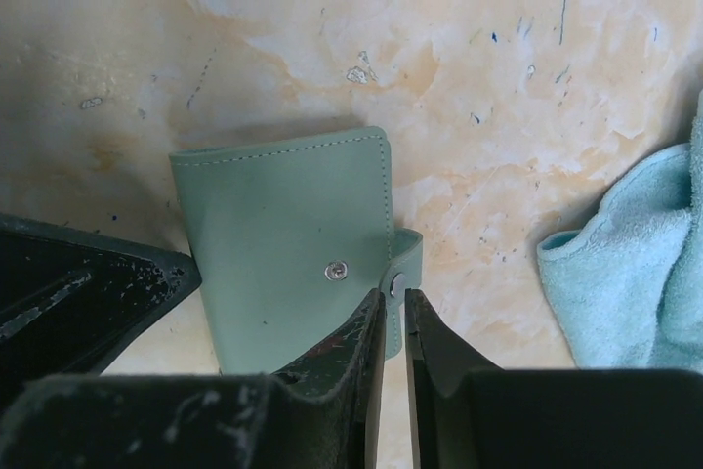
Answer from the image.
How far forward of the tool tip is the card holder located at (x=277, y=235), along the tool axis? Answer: around 0.017 meters
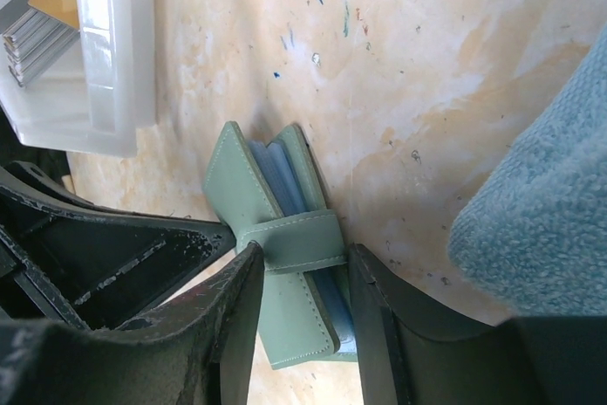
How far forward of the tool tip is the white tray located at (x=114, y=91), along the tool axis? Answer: around 0.112 meters
